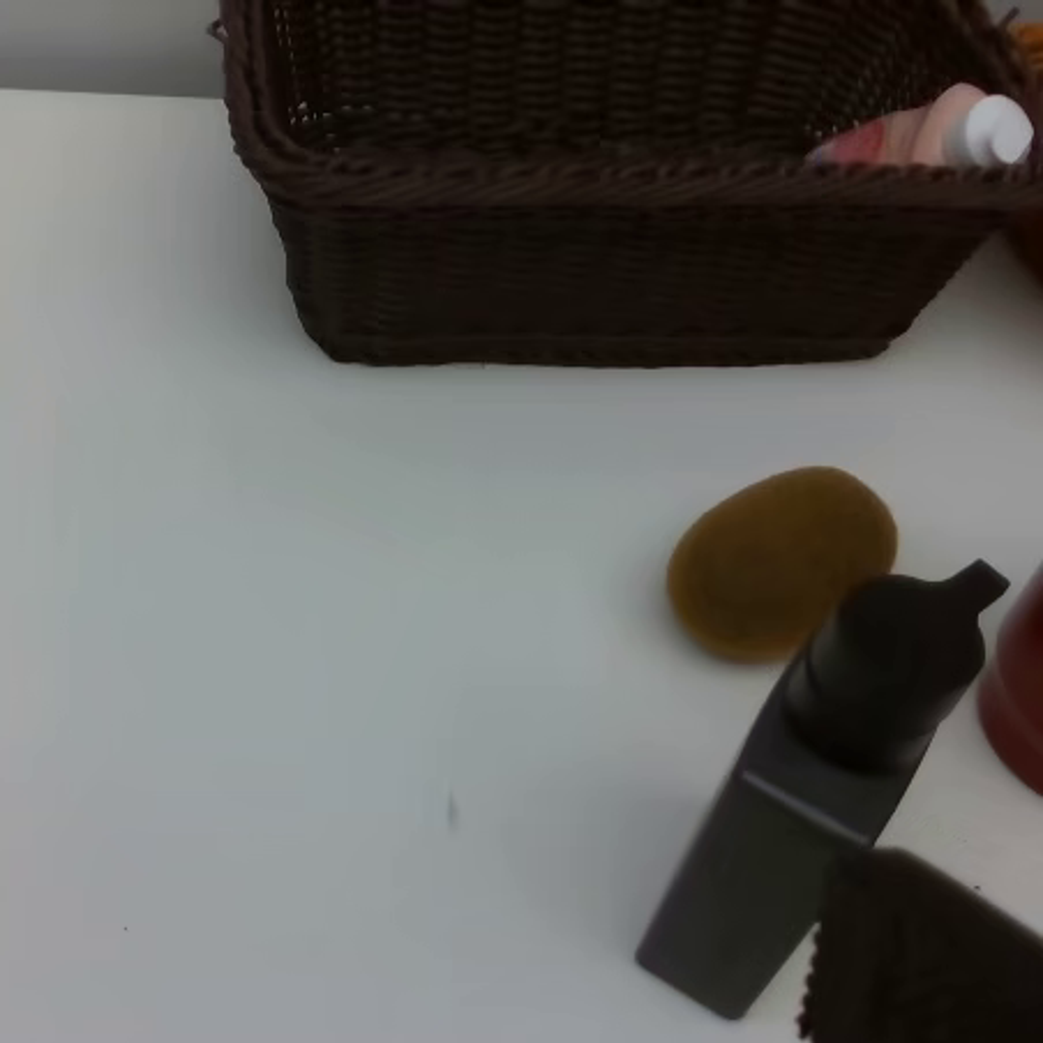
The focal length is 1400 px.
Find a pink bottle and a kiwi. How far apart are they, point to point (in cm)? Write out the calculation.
Pink bottle: at (928, 128), depth ~ 56.4 cm
Kiwi: at (783, 561), depth ~ 48.0 cm
Offset across the image ~ 19.3 cm
Depth offset = 56.4 - 48.0 = 8.4 cm
Straight-line distance = sqrt(offset across the image**2 + depth offset**2) = sqrt(19.3**2 + 8.4**2) = 21.0 cm
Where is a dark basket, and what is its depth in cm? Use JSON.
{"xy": [605, 231], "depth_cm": 53.6}
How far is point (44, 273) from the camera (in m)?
0.644
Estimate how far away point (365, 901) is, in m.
0.443
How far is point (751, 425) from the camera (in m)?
0.599
